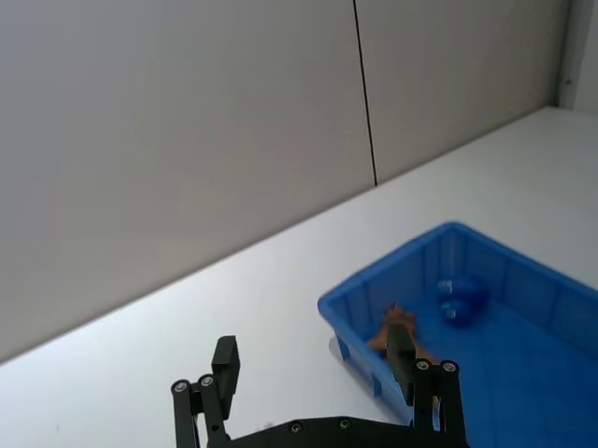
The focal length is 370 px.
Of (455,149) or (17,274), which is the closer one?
(17,274)

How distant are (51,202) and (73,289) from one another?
12.1 cm

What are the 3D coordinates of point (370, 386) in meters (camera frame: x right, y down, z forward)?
(0.063, 0.152, 0.330)

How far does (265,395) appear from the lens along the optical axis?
33.9cm

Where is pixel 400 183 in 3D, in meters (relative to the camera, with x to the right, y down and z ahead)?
(0.162, -0.057, 0.597)

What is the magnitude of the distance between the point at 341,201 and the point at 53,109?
1.334ft

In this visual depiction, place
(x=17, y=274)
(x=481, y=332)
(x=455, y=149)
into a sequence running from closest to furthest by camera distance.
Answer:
(x=481, y=332)
(x=17, y=274)
(x=455, y=149)

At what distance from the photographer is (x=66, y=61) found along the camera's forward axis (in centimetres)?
37.1

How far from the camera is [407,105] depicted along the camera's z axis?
1.929 feet

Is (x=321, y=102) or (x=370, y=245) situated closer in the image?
(x=370, y=245)

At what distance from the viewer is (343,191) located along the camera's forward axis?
60.3 cm

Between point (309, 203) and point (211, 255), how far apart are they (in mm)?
170

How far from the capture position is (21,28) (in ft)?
1.136

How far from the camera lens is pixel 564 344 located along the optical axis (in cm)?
31.3

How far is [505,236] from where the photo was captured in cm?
45.1

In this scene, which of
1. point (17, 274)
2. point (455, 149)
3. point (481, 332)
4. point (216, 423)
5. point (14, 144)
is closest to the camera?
point (216, 423)

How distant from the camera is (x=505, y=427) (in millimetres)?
271

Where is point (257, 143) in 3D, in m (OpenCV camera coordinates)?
(-0.059, -0.103, 0.502)

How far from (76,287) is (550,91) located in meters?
0.895

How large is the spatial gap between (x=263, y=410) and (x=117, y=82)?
0.368 m

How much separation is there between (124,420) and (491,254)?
14.88 inches

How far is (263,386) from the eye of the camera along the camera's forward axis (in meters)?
0.346

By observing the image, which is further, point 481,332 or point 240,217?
point 240,217
